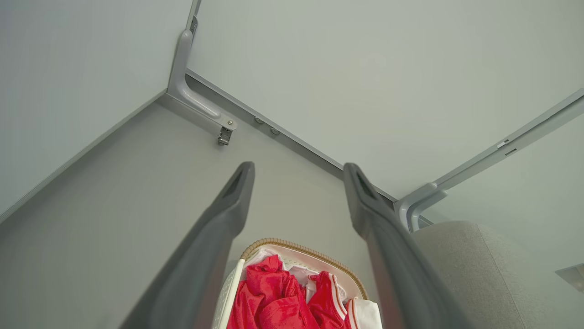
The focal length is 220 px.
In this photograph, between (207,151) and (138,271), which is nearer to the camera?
(138,271)

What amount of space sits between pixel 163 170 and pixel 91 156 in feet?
0.482

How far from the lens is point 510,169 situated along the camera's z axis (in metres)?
0.738

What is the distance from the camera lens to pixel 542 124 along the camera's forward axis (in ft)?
2.061

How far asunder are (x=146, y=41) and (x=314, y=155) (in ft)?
2.190

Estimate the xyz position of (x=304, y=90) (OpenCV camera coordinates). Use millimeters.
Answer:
(36, -202, 676)

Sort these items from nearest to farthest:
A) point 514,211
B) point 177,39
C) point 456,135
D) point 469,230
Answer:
point 177,39, point 469,230, point 456,135, point 514,211

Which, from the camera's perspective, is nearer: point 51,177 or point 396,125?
point 51,177

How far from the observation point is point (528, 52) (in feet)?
1.690

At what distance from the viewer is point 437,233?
628mm

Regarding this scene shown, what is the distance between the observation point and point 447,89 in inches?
23.91

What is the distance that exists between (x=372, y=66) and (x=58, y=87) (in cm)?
63.4

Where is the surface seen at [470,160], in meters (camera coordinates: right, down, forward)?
(0.608, 0.013, 0.748)

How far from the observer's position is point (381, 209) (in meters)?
0.079

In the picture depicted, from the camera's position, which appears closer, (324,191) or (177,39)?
(177,39)

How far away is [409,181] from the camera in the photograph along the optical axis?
84.7 cm

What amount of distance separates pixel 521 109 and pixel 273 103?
2.391 feet

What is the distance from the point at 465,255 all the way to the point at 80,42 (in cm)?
83.9

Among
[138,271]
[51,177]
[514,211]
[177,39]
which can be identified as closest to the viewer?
[51,177]

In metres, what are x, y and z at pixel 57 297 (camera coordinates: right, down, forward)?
(-0.376, 0.226, 0.327)

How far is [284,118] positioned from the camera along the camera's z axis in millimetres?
752

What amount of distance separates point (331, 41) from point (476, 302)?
2.277 ft

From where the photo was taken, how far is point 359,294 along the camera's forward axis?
46.6cm
